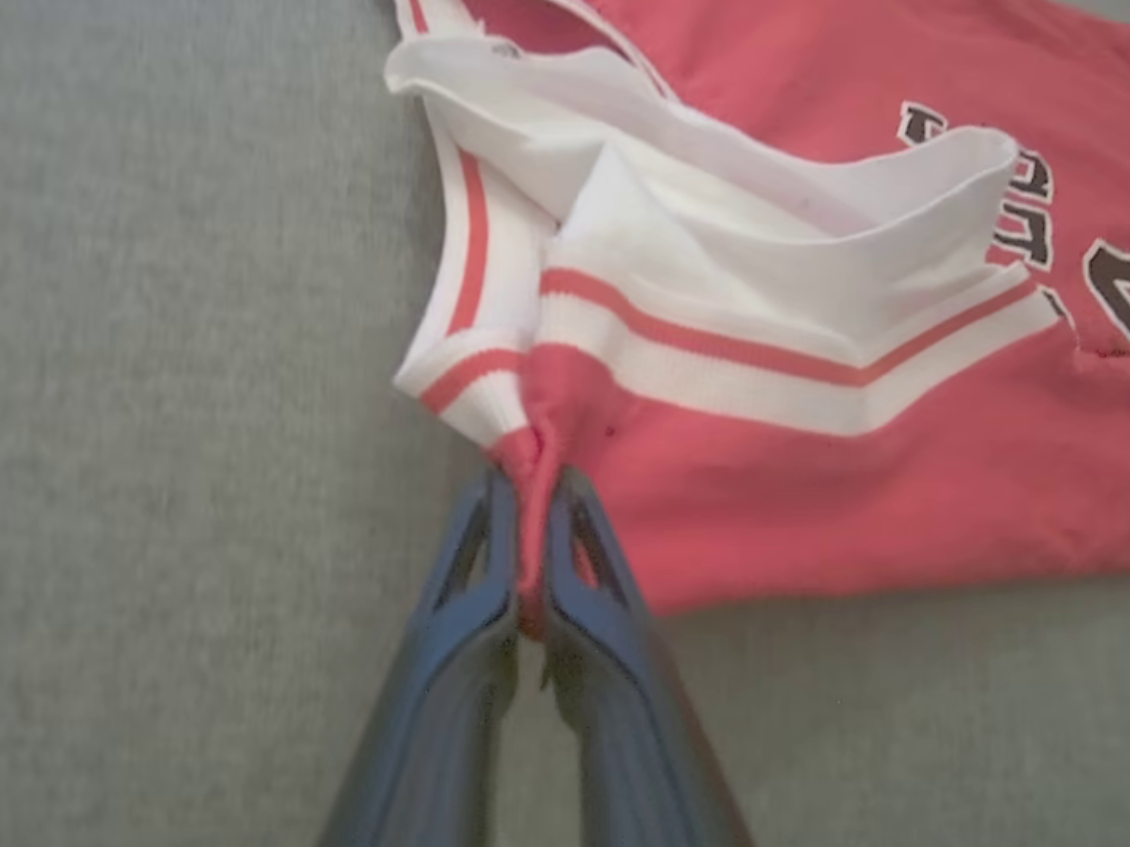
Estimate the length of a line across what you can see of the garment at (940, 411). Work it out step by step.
Actual size ≈ 10.0 cm
Edges: (905, 586), (997, 131)
Size in the image = √((997 - 905)² + (586 - 131)²) = 464 px
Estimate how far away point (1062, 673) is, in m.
0.187
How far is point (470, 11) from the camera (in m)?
0.189
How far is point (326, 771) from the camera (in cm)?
12.5
